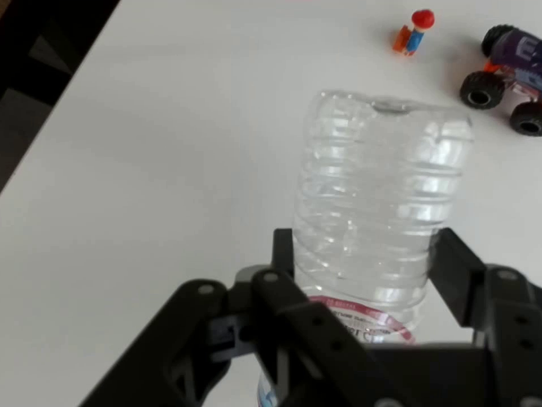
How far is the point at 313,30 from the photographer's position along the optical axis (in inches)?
11.46

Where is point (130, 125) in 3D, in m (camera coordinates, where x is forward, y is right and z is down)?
(0.273, -0.091, -0.050)

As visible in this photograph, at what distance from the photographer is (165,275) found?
25.7cm

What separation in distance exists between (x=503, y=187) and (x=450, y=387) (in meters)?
0.239

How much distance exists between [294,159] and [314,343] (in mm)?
196

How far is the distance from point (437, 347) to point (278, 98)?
0.215 metres

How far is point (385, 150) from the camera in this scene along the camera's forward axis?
0.143 m

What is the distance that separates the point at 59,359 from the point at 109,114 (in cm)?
15.2

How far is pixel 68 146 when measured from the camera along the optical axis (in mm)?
269

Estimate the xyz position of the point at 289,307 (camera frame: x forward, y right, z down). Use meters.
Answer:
(0.102, 0.005, 0.026)

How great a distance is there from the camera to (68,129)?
0.271 m

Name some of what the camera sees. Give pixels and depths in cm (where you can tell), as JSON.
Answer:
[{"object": "water bottle", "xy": [375, 186]}, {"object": "red-edged label", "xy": [361, 316], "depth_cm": 15.2}]

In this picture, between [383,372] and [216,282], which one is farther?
[216,282]

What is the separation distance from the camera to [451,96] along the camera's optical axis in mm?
288

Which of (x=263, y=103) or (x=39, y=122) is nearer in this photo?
(x=263, y=103)

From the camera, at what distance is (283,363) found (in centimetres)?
10.2

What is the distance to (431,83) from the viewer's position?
289mm

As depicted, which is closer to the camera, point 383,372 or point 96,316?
point 383,372
